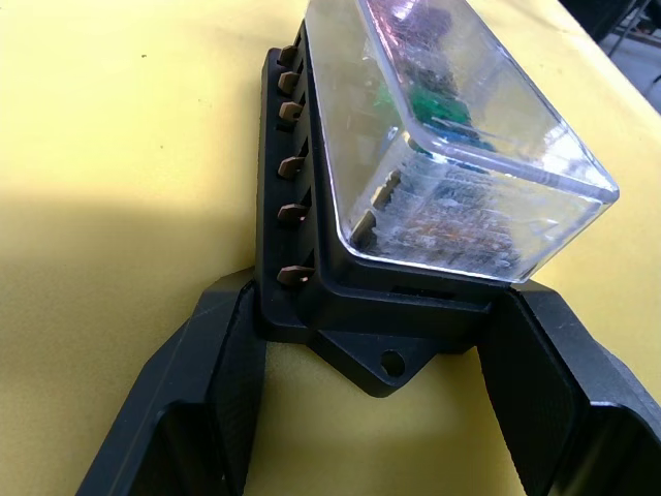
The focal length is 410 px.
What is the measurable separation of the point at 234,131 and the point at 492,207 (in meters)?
0.09

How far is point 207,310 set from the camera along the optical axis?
69 millimetres

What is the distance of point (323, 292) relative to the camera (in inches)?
2.78

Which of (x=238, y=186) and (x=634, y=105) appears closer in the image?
(x=238, y=186)

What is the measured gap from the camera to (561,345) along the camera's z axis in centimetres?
6.4

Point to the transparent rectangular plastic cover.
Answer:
[454, 135]

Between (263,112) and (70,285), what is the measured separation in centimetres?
6.3

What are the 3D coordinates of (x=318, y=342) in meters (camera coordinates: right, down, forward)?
(-0.002, 0.018, 0.078)

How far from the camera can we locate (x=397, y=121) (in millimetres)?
62

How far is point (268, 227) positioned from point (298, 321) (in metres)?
0.02

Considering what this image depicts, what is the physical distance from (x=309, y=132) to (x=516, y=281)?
53 millimetres

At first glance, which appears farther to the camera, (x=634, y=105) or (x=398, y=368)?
(x=634, y=105)

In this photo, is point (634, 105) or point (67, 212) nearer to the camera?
point (67, 212)

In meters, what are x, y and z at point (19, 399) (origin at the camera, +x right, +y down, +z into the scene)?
(-0.055, 0.027, 0.071)

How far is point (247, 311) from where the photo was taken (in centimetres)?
7.3

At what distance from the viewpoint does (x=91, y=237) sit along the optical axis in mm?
92

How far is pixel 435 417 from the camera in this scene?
8.8 centimetres

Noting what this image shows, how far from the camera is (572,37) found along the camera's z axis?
258mm
